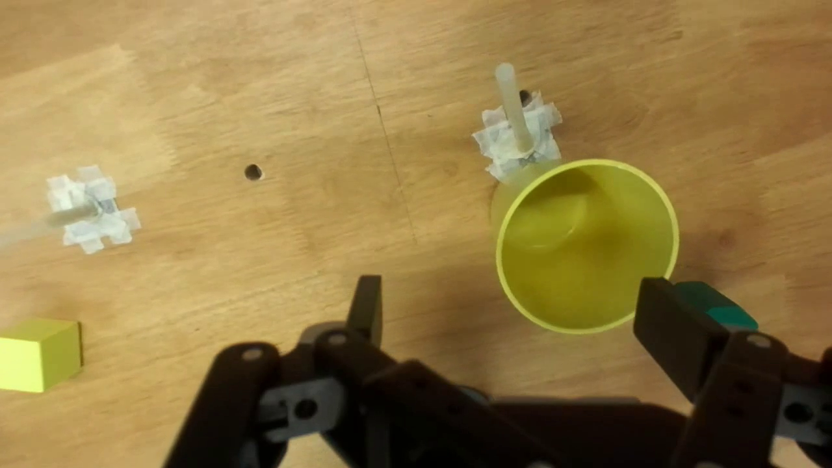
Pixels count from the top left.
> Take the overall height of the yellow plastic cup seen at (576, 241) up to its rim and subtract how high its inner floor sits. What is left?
79 millimetres
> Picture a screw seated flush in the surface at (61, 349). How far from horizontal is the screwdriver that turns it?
10 degrees
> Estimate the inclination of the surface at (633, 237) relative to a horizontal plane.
87 degrees
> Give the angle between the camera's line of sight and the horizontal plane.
74 degrees
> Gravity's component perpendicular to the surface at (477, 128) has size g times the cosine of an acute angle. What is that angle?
0 degrees
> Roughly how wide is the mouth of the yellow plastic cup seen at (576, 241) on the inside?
72 millimetres
